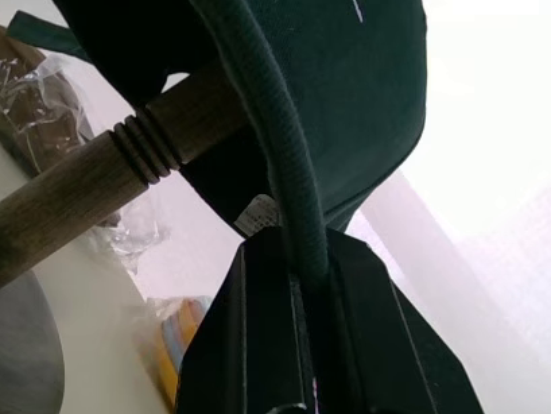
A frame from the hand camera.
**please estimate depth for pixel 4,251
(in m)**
~0.178 m

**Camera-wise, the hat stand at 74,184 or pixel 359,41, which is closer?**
Pixel 359,41

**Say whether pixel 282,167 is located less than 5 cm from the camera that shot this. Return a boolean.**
False

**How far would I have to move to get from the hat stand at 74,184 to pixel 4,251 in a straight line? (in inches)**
~1.4 in

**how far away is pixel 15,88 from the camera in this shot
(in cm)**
~37.4 cm

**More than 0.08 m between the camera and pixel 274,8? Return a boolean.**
True

